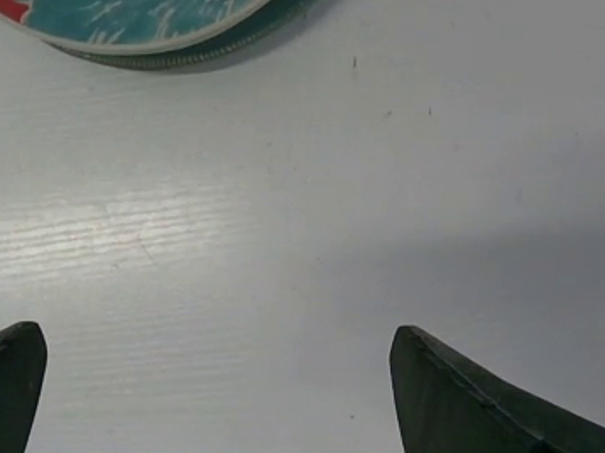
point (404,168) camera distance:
13 in
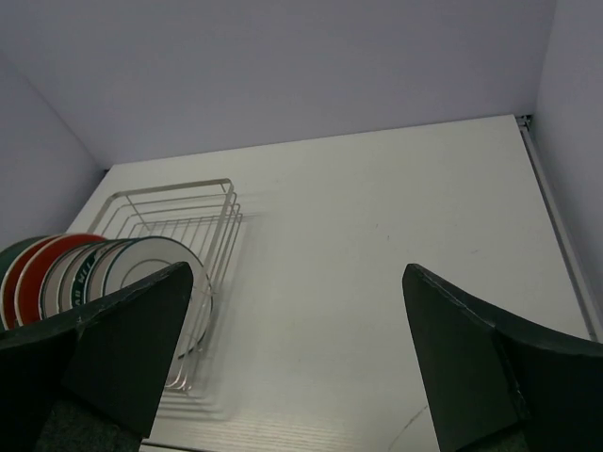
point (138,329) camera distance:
4 in
